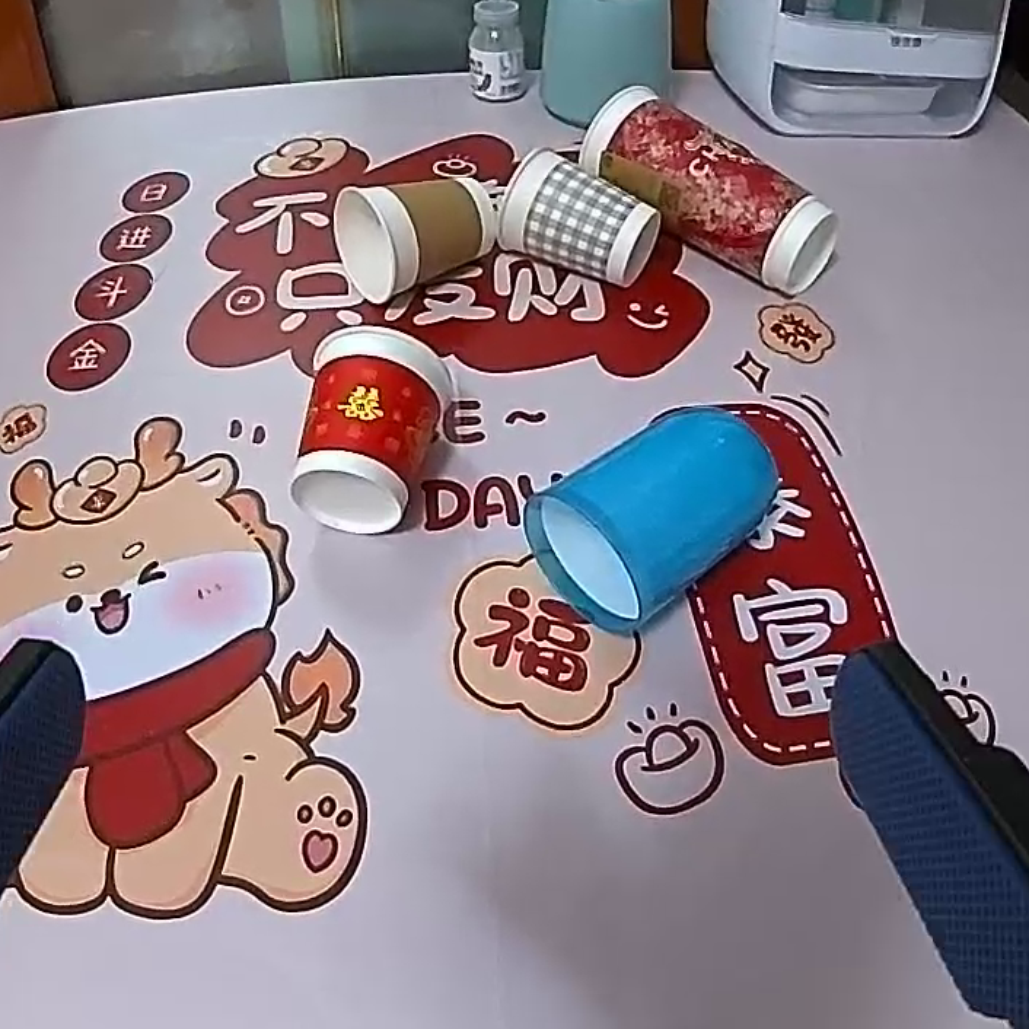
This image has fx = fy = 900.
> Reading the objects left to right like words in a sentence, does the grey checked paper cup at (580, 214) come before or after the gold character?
after
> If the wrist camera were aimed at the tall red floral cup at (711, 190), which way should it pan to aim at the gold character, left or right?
left
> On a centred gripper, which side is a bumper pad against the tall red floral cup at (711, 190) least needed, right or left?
left
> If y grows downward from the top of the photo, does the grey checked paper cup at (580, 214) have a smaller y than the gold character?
yes
